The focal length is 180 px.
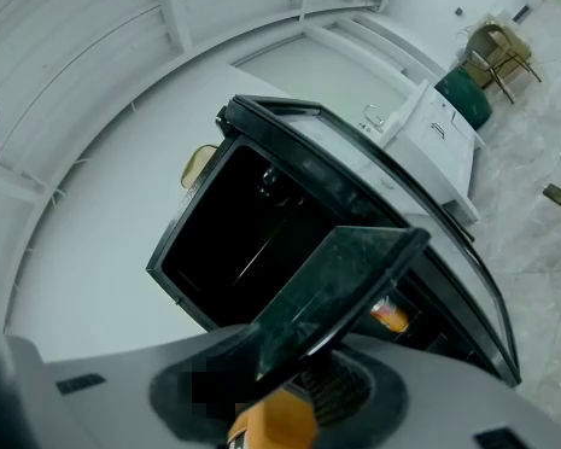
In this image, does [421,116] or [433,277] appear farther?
[421,116]

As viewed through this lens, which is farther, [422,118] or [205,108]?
[205,108]

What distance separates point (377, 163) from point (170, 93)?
1853 mm

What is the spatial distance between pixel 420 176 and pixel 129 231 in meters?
1.905

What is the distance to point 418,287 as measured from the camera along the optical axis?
25.3 centimetres

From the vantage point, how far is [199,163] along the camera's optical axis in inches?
12.79

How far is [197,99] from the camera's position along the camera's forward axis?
1317 millimetres

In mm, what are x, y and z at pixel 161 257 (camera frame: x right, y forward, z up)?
(-246, 331, -66)

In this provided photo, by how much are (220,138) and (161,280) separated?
1.174 meters

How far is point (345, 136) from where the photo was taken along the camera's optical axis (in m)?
0.473

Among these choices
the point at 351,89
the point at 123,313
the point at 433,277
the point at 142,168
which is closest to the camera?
the point at 433,277

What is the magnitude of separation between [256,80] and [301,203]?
168.8 cm

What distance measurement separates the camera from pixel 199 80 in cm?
139.0

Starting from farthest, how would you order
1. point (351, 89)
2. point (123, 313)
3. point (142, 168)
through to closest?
point (351, 89) > point (142, 168) > point (123, 313)

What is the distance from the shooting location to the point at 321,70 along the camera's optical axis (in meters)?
1.688

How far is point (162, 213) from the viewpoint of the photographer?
1054mm

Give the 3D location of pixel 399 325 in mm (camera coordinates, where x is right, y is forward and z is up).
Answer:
(289, 354, -239)

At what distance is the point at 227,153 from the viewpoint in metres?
0.302

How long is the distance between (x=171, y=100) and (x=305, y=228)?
1762 mm

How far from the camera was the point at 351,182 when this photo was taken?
0.719ft

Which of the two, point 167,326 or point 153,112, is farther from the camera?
point 153,112

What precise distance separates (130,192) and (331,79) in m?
2.163

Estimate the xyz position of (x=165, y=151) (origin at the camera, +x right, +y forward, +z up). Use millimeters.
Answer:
(-838, 1167, 546)
